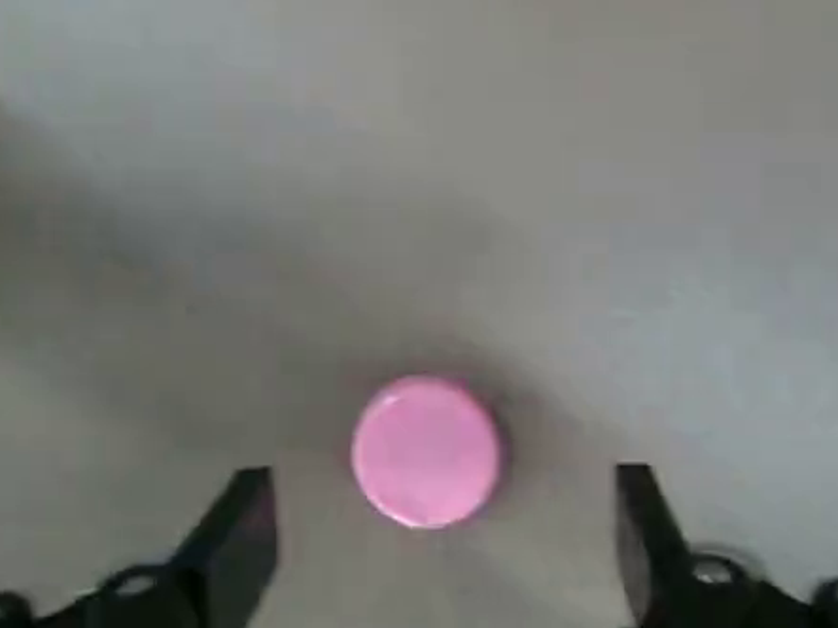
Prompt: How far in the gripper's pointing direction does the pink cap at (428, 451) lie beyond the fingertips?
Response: Approx. 1.9 inches

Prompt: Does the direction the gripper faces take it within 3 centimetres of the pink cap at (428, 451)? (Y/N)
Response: Y

